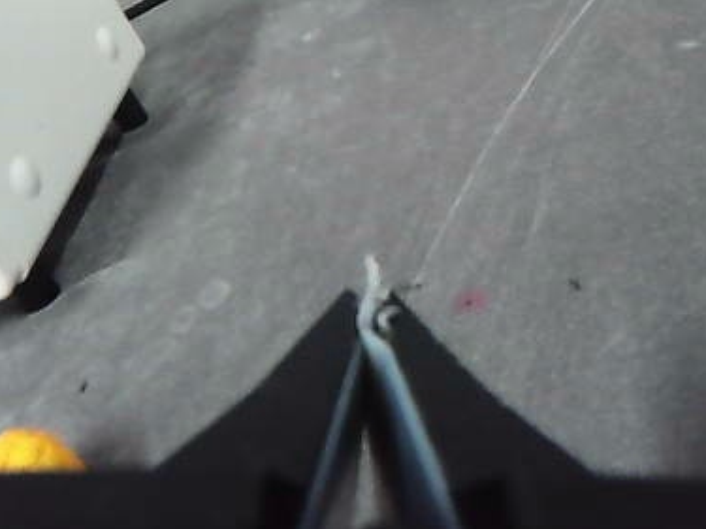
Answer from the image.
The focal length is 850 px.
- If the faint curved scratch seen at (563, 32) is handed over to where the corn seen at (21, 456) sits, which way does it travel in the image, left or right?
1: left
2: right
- 1
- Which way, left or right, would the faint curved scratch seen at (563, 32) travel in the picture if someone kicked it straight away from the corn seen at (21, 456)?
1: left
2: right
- 2
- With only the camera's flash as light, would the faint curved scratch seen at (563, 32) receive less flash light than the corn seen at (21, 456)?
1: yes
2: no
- 1
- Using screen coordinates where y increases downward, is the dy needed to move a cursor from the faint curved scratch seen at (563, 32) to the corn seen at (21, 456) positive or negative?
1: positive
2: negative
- 1
